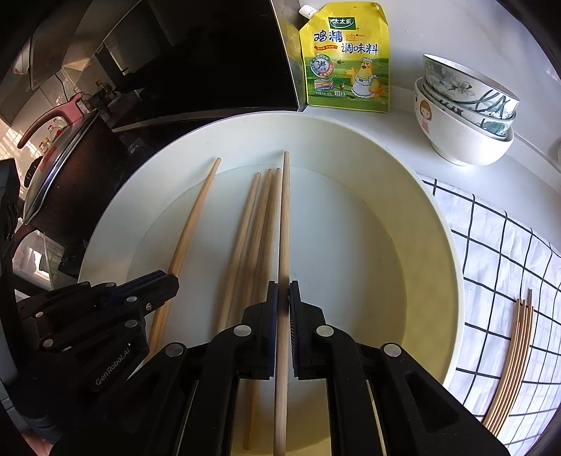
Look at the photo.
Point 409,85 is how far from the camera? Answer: Approx. 209 millimeters
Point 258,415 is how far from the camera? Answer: Approx. 112 millimeters
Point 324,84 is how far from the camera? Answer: Approx. 251 millimeters
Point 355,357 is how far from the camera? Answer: Approx. 61 millimeters
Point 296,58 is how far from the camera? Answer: Approx. 217 millimeters
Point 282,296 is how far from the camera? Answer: Approx. 120 millimeters
